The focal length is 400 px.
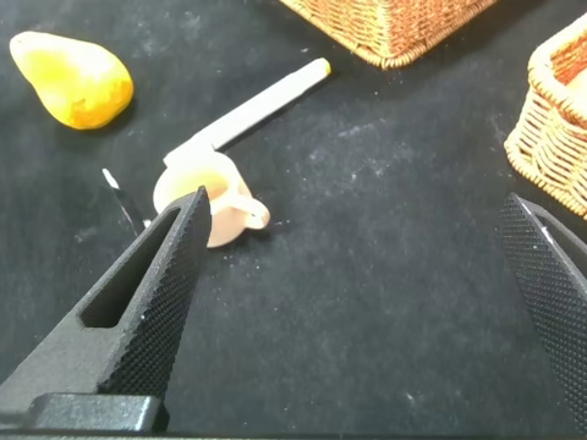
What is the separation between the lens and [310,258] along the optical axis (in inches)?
9.90

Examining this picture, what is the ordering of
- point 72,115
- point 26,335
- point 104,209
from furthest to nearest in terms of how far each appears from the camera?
1. point 72,115
2. point 104,209
3. point 26,335

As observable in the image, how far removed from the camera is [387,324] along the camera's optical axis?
21.8cm

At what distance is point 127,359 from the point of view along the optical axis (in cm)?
7.5

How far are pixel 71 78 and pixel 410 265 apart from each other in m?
0.301

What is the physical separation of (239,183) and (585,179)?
0.658 ft

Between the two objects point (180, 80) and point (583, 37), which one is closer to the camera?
point (583, 37)

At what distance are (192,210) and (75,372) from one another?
0.052m

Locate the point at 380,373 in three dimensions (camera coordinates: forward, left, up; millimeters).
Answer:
(206, -47, -81)

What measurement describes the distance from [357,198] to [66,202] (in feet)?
0.767

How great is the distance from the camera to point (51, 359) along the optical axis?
0.239 feet

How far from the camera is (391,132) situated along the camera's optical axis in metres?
0.286

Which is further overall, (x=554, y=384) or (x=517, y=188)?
(x=517, y=188)

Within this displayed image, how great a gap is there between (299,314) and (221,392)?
6.0 cm

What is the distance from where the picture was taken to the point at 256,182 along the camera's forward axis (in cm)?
29.4

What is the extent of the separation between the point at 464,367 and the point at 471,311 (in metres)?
0.031

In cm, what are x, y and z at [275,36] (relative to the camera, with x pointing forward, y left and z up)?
(38.0, 1.6, 17.5)

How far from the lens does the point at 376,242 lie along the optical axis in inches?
9.66

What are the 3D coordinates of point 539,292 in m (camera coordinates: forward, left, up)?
(0.095, -0.063, -0.018)

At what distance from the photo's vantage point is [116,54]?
428mm

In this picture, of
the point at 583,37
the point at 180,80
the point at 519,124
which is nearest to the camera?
the point at 583,37

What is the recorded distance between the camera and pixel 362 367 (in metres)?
0.211

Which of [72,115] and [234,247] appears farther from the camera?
[72,115]
